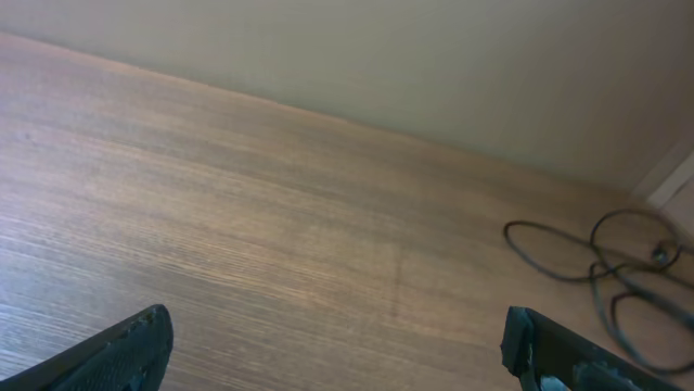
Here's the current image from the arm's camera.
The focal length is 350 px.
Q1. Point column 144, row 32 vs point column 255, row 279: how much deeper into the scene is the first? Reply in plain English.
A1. It's 27.8 centimeters farther away.

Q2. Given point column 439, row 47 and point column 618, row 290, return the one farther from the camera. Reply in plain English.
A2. Farther: point column 439, row 47

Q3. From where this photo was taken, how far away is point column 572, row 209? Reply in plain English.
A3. Roughly 52.3 centimeters.

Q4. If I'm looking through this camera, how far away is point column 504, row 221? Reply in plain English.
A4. Estimated at 44.9 centimeters.

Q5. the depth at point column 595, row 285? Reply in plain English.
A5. That's 38.4 centimeters.

